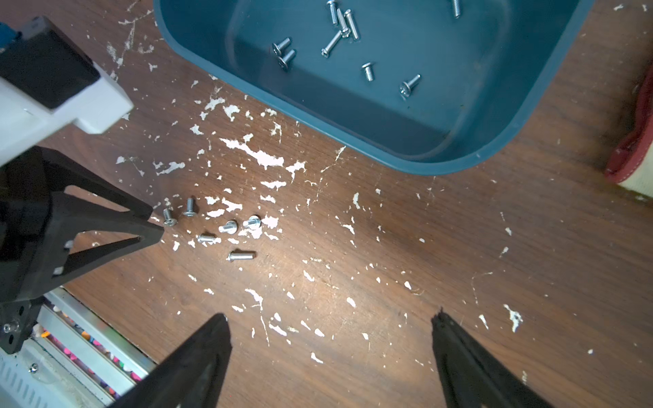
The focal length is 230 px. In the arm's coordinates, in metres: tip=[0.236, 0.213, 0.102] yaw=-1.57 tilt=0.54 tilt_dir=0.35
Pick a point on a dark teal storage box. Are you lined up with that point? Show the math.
Dark teal storage box: pixel (486, 58)
Going straight down, the gripper lands at: (353, 269)
Offset right in the image ≈ 0.100 m
Offset up in the image ≈ 0.152 m
Image right, in the arm's axes = (cos(yaw), sin(yaw)) = (cos(-1.57), sin(-1.57)) = (0.001, -1.000)
Image up, in the arm's axes = (-sin(yaw), cos(yaw)) = (1.000, 0.001)
Move = offset right × image right + offset up × image up = 0.100 × (0.001, -1.000) + 0.152 × (1.000, 0.001) = (0.152, -0.100) m
Goal = tip + move = (0.236, 0.213) + (0.152, -0.100) = (0.388, 0.113) m
Distance to move = √(0.152² + (-0.100)²) = 0.182 m
Lined up (within 0.02 m)? 0.182 ≥ 0.02, so no
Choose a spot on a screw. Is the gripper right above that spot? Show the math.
Screw: pixel (406, 85)
Going straight down, the gripper lands at: (353, 269)
Offset right in the image ≈ 0.042 m
Offset up in the image ≈ 0.134 m
Image right, in the arm's axes = (cos(yaw), sin(yaw)) = (cos(-1.57), sin(-1.57)) = (0.001, -1.000)
Image up, in the arm's axes = (-sin(yaw), cos(yaw)) = (1.000, 0.001)
Move = offset right × image right + offset up × image up = 0.042 × (0.001, -1.000) + 0.134 × (1.000, 0.001) = (0.134, -0.042) m
Goal = tip + move = (0.236, 0.213) + (0.134, -0.042) = (0.370, 0.171) m
Distance to move = √(0.134² + (-0.042)²) = 0.140 m
Lined up (within 0.02 m)? 0.140 ≥ 0.02, so no
